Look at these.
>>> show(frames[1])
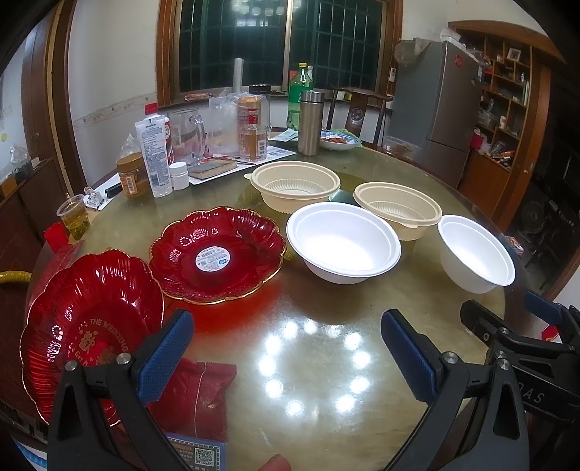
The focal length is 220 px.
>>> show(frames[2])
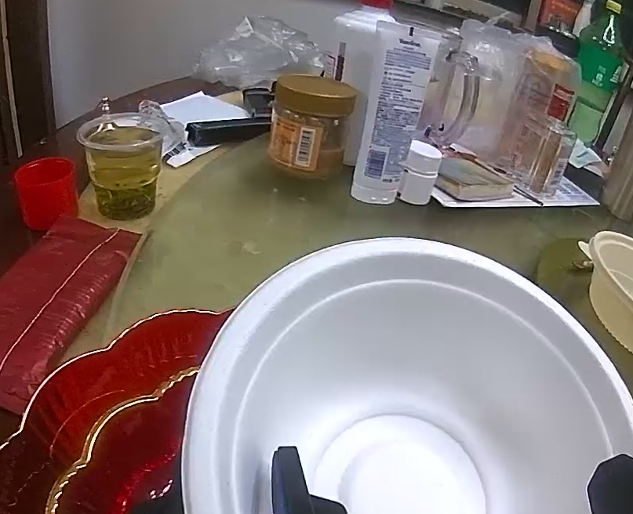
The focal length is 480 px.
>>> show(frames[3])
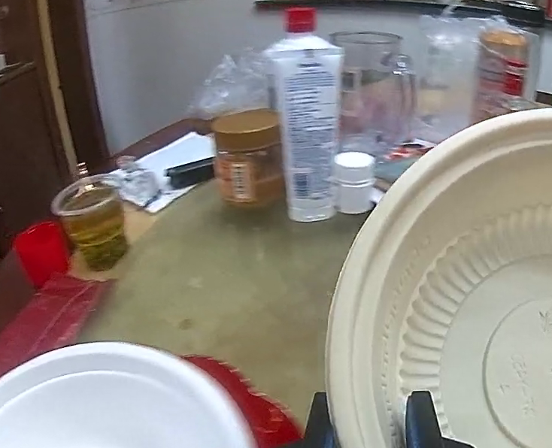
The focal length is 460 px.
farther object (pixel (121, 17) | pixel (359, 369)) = pixel (121, 17)
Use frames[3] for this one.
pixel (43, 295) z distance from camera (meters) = 0.40
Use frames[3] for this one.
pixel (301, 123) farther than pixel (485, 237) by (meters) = 0.25
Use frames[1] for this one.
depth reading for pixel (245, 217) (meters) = 0.29
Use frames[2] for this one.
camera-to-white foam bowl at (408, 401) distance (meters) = 0.15
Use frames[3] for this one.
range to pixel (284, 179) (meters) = 0.45
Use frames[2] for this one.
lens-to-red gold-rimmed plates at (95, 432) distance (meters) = 0.16
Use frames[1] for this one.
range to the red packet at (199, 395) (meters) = 0.15
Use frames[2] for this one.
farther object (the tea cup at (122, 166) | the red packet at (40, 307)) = tea cup
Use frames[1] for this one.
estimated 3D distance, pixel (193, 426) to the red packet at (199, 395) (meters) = 0.03
